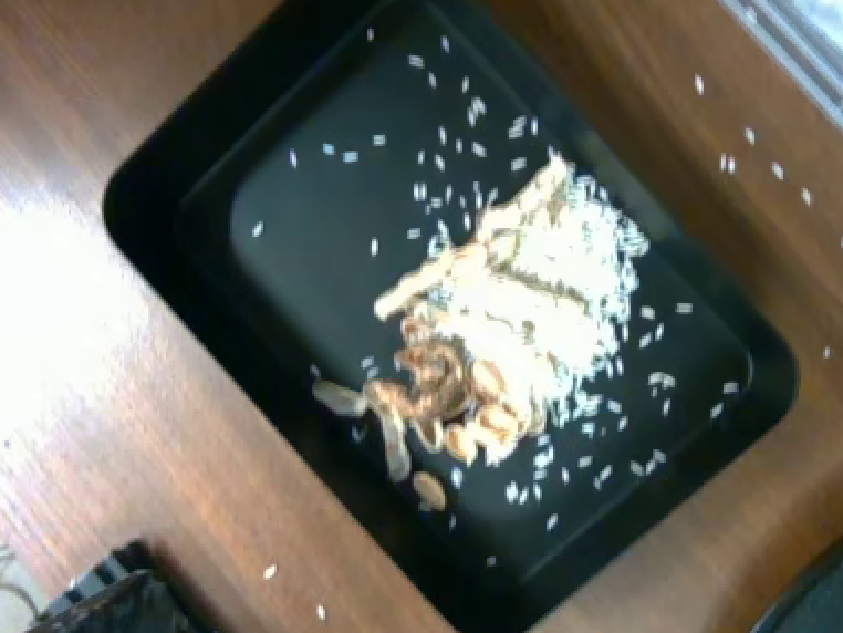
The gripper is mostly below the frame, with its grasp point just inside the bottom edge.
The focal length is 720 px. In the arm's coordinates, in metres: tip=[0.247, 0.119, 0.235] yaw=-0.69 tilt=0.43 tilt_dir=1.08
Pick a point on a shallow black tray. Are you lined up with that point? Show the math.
Shallow black tray: at (244, 229)
Where the gripper would land: (571, 407)
Gap right in the picture: about -0.159 m
Gap up in the picture: about 0.084 m
Picture right, in the arm's axes = (cos(yaw), sin(yaw)) = (cos(-0.69), sin(-0.69)) = (0.771, -0.637)
Picture up, in the arm's axes = (-sin(yaw), cos(yaw)) = (0.637, 0.771)
Move = gap right * picture right + gap up * picture up = -0.159 * (0.771, -0.637) + 0.084 * (0.637, 0.771) = (-0.069, 0.166) m
New position = tip + move = (0.247, 0.119) + (-0.069, 0.166) = (0.178, 0.285) m
Distance to move = sqrt((-0.069)^2 + 0.166^2) = 0.180 m
Lined up (within 0.02 m)? 0.180 >= 0.02, so no
